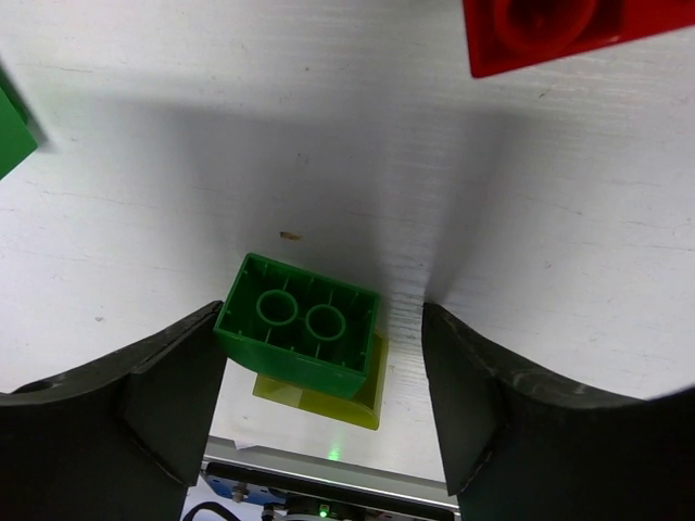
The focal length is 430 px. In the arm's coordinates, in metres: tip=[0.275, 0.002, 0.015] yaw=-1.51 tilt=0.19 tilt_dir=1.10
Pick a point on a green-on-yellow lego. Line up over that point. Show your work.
Green-on-yellow lego: at (299, 339)
Where the gripper would land: (324, 312)
Gap right in the picture ≈ -0.005 m
Gap up in the picture ≈ 0.005 m (measured in the arm's xy plane; from this camera angle, the point appears below the landing spot)
Picture right, in the arm's axes = (cos(yaw), sin(yaw)) = (cos(-1.51), sin(-1.51)) = (0.061, -0.998)
Picture up, in the arm's axes = (-sin(yaw), cos(yaw)) = (0.998, 0.061)
Move = gap right × picture right + gap up × picture up = -0.005 × (0.061, -0.998) + 0.005 × (0.998, 0.061) = (0.005, 0.005) m
Goal = tip + move = (0.275, 0.002) + (0.005, 0.005) = (0.280, 0.007) m
Length of the move = √(0.005² + 0.005²) = 0.007 m
Lined up to begin with (within 0.02 m)? 0.007 < 0.02, so yes
